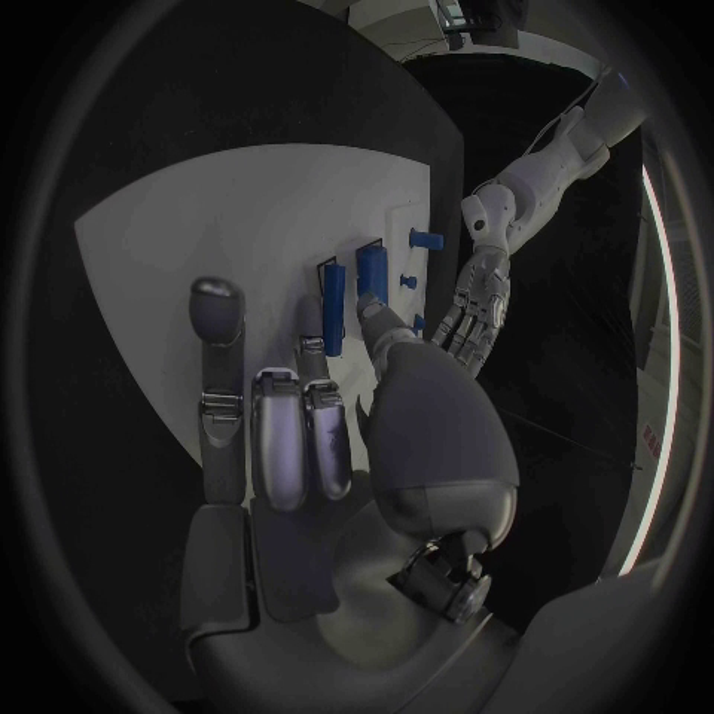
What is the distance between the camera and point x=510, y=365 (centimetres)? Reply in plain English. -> Point x=510, y=365 sits 64.8 cm from the camera.
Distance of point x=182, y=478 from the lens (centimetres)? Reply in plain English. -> The z-distance from the camera to point x=182, y=478 is 9.0 cm.
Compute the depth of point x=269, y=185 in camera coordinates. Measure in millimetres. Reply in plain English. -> From the lens, point x=269, y=185 is about 96 mm away.
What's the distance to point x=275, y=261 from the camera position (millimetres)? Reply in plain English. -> The depth of point x=275, y=261 is 115 mm.
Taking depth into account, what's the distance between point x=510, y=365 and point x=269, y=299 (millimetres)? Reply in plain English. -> Taking depth into account, point x=510, y=365 and point x=269, y=299 are 868 mm apart.
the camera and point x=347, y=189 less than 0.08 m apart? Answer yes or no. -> no
